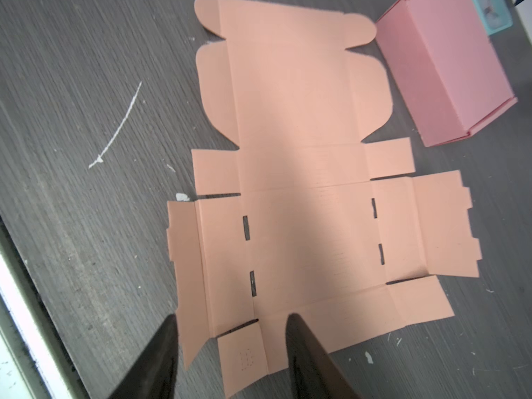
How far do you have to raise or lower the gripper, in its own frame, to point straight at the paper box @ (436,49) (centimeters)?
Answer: Up by 10.1 centimeters.
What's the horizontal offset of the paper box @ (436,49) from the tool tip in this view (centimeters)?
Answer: Right by 21.4 centimeters.
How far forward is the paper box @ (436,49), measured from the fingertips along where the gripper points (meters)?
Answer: 0.216 meters.
